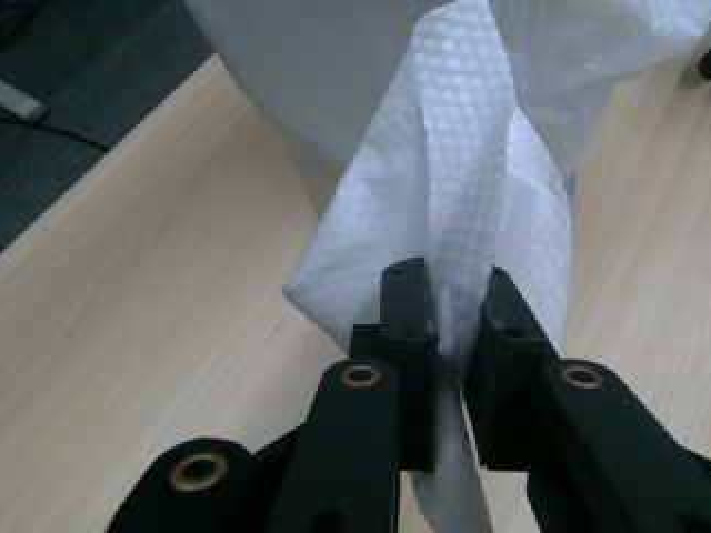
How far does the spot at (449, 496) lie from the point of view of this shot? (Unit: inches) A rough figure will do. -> 3 in.
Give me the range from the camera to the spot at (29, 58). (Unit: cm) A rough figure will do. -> 169 cm.
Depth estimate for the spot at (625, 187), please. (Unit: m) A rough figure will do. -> 0.38 m.
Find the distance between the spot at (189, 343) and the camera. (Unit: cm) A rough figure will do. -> 38 cm.
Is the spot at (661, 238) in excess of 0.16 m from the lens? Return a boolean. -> True
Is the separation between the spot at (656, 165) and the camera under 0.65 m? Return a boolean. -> True
